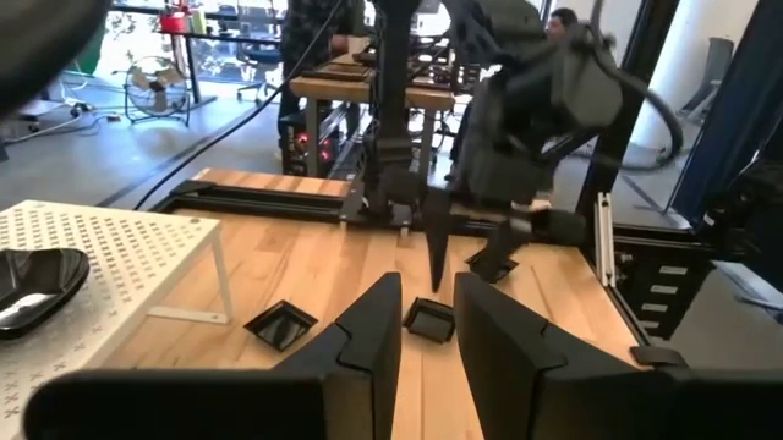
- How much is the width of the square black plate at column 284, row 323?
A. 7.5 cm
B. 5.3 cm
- B
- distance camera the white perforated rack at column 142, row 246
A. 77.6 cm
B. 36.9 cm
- B
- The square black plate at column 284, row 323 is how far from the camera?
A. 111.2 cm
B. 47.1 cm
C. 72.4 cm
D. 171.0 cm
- B
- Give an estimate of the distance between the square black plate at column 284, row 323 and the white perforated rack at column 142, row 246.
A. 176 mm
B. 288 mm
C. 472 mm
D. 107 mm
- A
